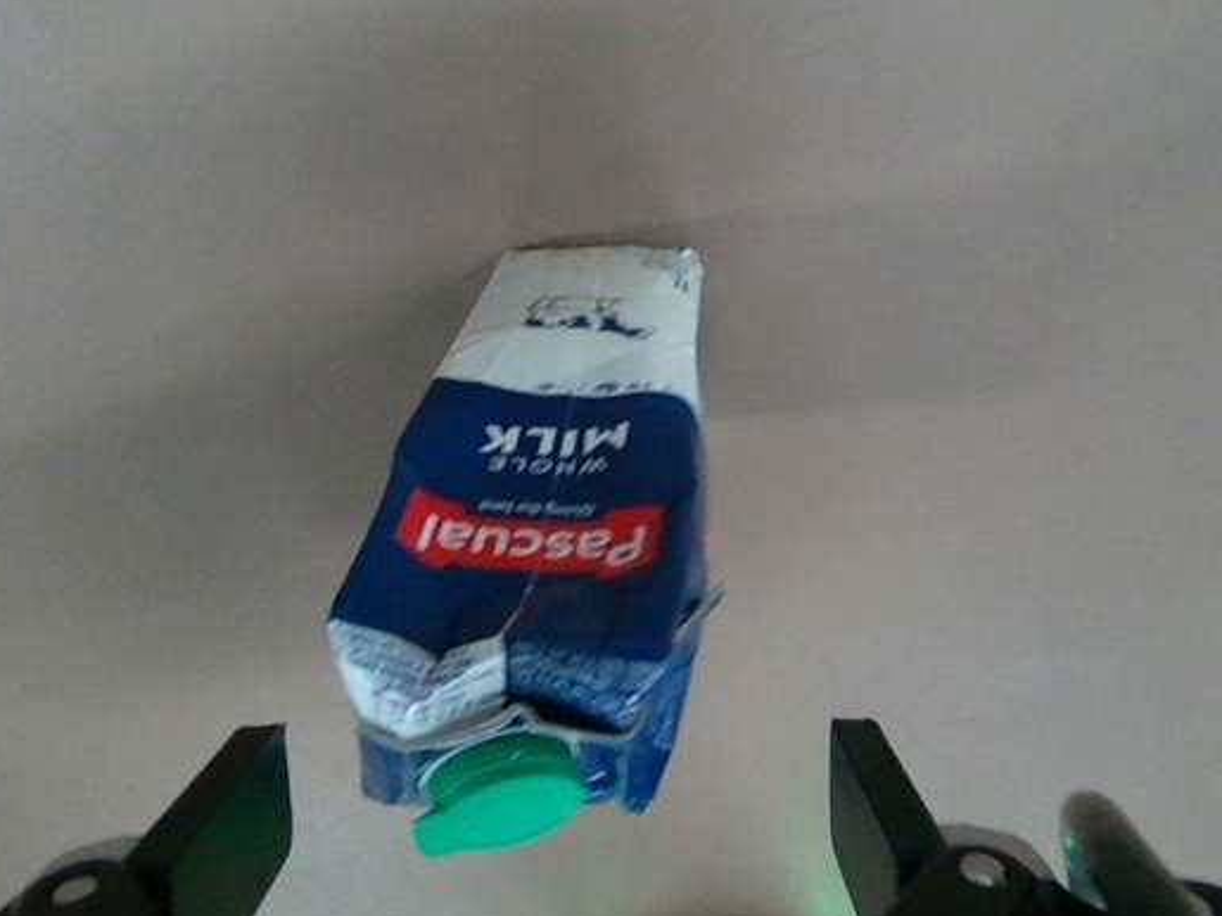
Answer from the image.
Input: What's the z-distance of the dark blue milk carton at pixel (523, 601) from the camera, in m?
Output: Close to 0.172 meters.
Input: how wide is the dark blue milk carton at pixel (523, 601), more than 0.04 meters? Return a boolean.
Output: true
